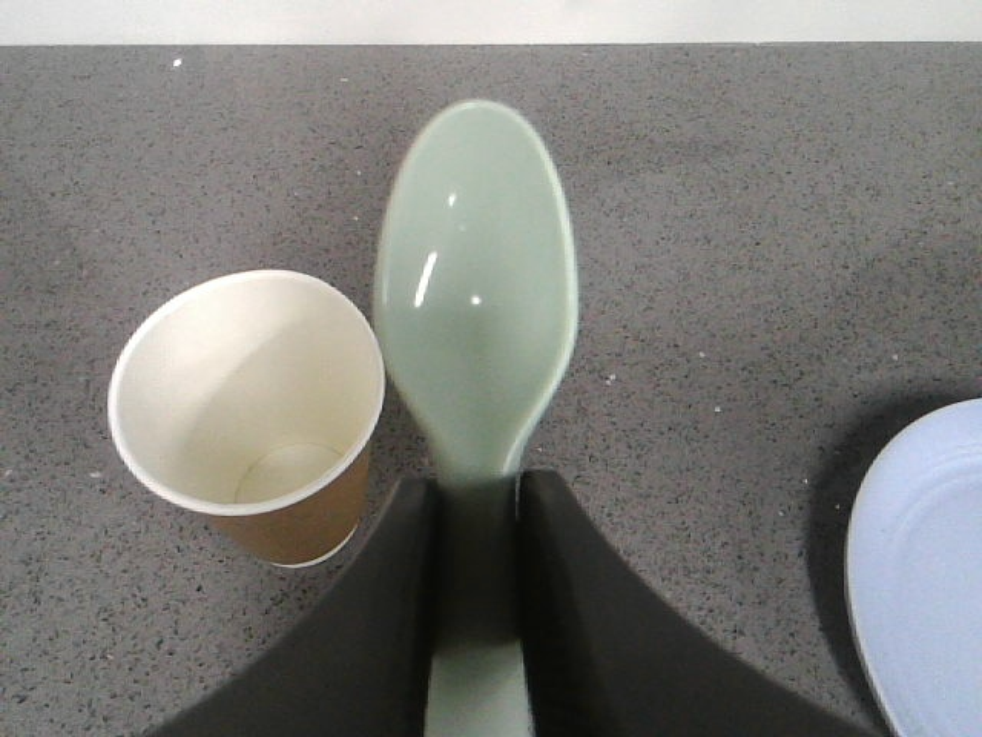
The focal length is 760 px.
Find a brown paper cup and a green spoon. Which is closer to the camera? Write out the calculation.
Brown paper cup: at (246, 392), depth ≈ 29.5 cm
Green spoon: at (474, 292), depth ≈ 13.1 cm
Compare the depths: 13.1 < 29.5
Closer: green spoon
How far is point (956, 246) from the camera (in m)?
0.450
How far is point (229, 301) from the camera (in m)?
0.255
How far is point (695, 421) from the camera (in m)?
0.384
